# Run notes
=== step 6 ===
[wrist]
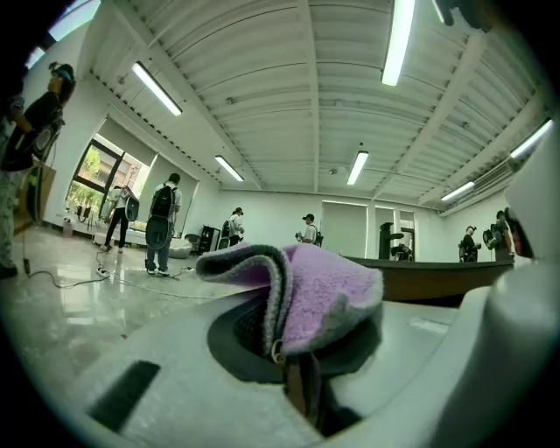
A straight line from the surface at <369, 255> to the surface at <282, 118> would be 14.4 feet long.
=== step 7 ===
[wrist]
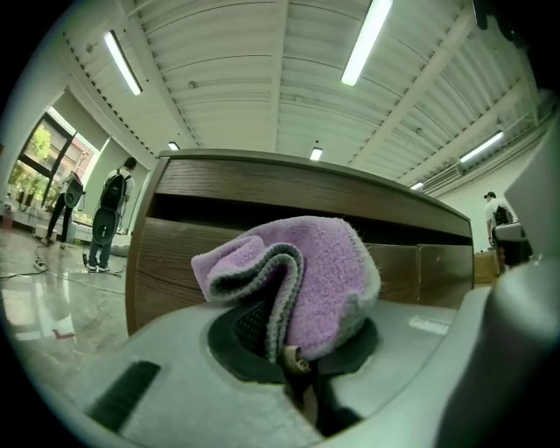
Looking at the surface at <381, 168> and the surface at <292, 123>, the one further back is the surface at <381, 168>.
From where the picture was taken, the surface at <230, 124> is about 7.2 feet away.
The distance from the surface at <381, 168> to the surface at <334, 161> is 4.2 feet.
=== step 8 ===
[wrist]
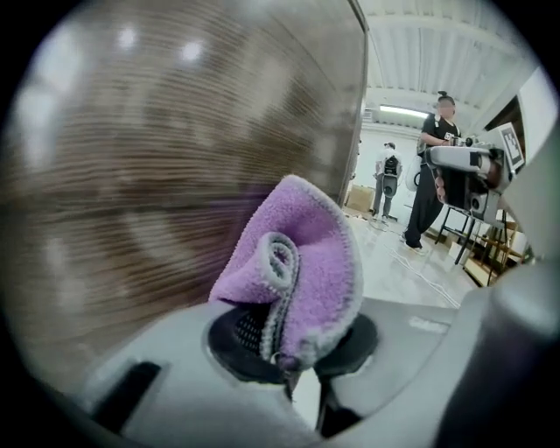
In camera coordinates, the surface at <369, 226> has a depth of 5.7 feet.
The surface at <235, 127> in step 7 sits 7.4 feet from the camera.
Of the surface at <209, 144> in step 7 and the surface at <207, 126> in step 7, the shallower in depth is the surface at <207, 126> in step 7.
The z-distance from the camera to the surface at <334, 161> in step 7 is 9.9 feet.
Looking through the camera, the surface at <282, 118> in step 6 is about 6.6 feet away.
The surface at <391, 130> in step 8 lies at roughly 8.9 feet from the camera.
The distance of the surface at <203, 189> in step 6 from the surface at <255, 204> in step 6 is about 6.7 feet.
